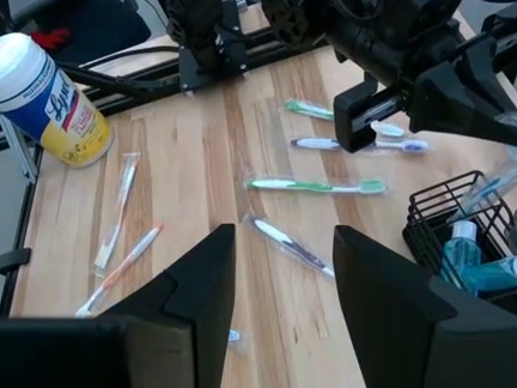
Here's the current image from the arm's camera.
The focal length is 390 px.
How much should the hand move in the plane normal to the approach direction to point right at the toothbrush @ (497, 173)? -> Move the gripper 184 mm right and 50 mm down.
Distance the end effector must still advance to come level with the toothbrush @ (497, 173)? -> Around 186 mm forward.
